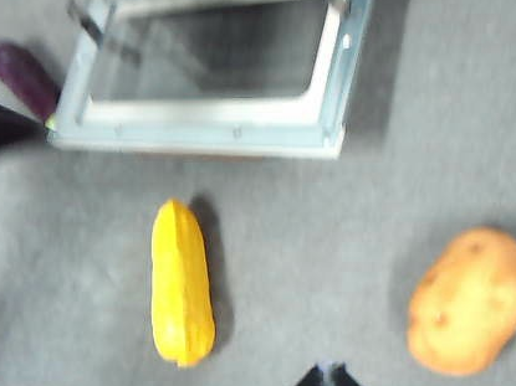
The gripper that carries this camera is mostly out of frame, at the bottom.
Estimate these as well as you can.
The side offset from the fingertips to the orange-brown potato works out to 8.1 cm to the right.
The orange-brown potato is at a depth of 32.0 cm.
